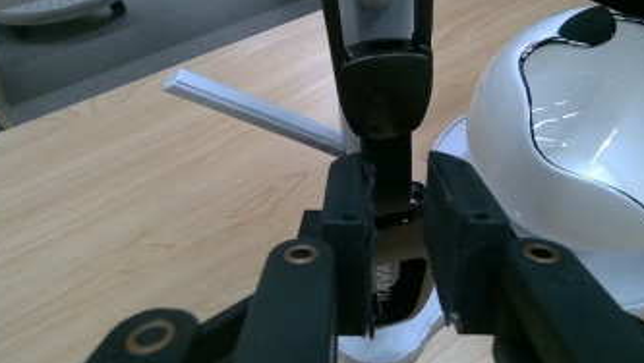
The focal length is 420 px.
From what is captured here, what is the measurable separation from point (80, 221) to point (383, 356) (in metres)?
0.216

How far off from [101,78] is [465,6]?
4.316 feet

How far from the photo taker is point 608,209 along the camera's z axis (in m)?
0.172

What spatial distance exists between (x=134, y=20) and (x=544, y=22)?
173.5cm

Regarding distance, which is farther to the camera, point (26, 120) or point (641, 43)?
point (26, 120)

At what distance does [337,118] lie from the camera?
336 mm

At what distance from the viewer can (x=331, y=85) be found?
36.4 centimetres

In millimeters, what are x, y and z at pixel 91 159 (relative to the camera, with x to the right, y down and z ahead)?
(-171, -17, 326)

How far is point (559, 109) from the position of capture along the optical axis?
25.4 centimetres

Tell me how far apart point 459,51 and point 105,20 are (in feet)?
5.435

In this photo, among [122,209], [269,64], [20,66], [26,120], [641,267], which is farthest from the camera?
[20,66]

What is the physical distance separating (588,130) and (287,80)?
24.1 cm

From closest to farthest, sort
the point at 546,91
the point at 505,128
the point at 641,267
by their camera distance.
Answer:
the point at 505,128 < the point at 641,267 < the point at 546,91

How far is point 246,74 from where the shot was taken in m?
0.384

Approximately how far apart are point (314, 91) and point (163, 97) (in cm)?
13.0

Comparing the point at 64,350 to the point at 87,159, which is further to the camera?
the point at 87,159

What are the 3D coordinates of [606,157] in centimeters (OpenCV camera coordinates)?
(18.2, -1.5, 25.3)

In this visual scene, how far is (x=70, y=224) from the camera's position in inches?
11.36

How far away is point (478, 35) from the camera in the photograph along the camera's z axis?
0.401 meters

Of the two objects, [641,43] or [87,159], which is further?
[87,159]

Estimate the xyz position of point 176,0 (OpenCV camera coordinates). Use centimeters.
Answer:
(-58.2, -73.1, 170.8)

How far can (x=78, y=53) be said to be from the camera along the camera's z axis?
1.514m

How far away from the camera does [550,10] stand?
0.423 m
